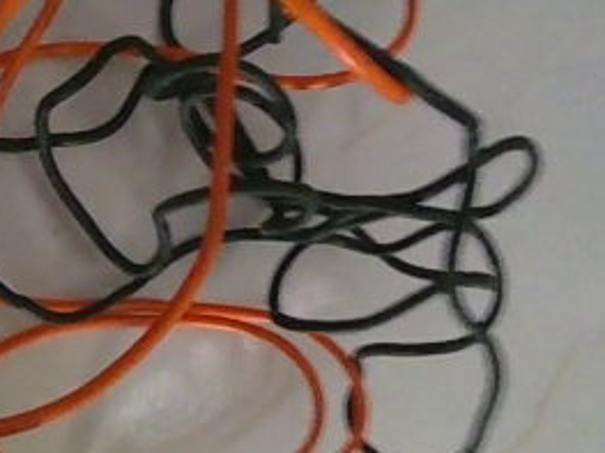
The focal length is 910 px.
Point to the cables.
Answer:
[189, 79]

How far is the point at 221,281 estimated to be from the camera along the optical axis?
13.6 centimetres

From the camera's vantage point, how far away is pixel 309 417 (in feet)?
0.480

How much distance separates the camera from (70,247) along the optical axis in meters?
0.123

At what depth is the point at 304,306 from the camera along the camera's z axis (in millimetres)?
145

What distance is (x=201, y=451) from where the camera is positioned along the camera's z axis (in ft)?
0.447

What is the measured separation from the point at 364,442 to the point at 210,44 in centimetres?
6.9

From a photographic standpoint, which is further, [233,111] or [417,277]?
[417,277]

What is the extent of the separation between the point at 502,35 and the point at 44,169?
0.088 m

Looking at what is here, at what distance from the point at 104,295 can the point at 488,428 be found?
79 mm

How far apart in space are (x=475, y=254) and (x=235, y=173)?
5.3cm

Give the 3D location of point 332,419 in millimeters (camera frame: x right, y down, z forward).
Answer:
(5, 31, 149)

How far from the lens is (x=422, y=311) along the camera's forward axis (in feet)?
0.518

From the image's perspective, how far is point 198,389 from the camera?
13.5 centimetres

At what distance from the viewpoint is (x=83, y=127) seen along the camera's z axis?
12.3cm

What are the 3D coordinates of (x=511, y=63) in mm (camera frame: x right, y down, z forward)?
(37, -29, 166)

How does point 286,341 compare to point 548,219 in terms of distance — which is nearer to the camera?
point 286,341

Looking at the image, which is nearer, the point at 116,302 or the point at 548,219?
the point at 116,302
